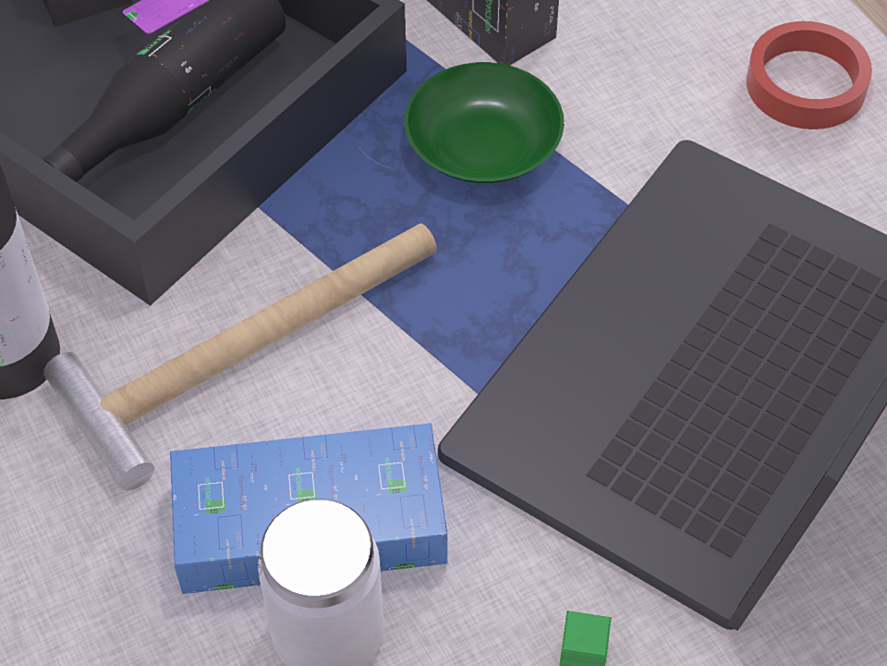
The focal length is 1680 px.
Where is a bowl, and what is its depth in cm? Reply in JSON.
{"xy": [484, 122], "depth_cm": 133.0}
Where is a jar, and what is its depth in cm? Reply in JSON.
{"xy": [321, 585], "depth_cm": 97.5}
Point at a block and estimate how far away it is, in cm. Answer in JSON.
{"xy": [585, 639], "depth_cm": 104.8}
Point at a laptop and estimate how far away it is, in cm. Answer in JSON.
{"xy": [693, 384], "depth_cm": 117.7}
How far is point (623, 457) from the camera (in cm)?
114.3
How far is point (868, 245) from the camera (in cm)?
124.9
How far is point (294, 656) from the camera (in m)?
1.040
